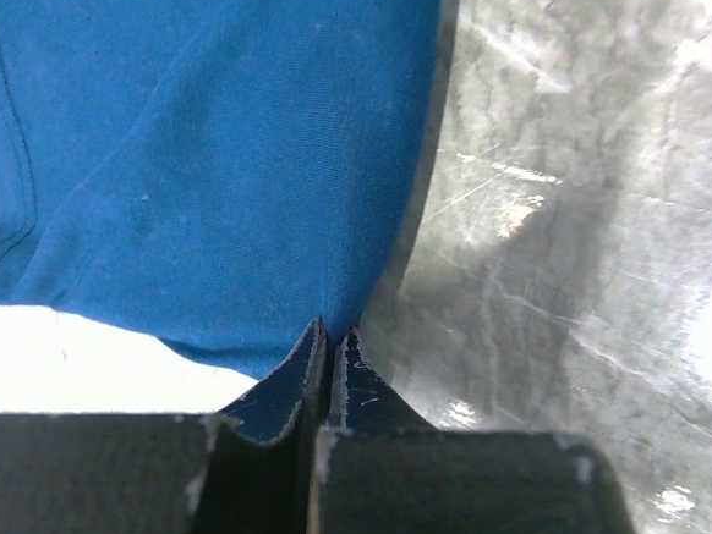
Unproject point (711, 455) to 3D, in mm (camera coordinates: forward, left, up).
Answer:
(115, -87, -46)

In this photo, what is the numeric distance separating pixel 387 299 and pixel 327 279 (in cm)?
2.0

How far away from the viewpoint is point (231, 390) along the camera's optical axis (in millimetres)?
194

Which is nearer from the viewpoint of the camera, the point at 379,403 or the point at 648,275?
the point at 379,403

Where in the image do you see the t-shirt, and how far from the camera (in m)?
(211, 142), 0.167 m

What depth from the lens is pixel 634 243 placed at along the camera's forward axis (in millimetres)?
116

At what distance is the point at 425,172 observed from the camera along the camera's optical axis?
139 millimetres

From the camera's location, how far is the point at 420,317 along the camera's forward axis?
0.147 m

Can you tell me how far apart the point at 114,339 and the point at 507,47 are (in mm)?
208

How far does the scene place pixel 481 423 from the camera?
143 millimetres

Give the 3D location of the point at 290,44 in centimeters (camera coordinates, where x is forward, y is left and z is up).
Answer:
(14.4, 2.0, 6.6)

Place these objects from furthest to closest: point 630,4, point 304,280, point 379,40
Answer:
point 304,280 → point 379,40 → point 630,4

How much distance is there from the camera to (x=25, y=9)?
197 mm

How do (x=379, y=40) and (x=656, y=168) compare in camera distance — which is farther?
(x=379, y=40)

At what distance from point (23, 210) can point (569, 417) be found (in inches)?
9.53

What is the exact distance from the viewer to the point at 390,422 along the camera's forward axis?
0.254 ft

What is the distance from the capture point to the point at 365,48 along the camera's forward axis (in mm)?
134

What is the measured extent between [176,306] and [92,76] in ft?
0.319
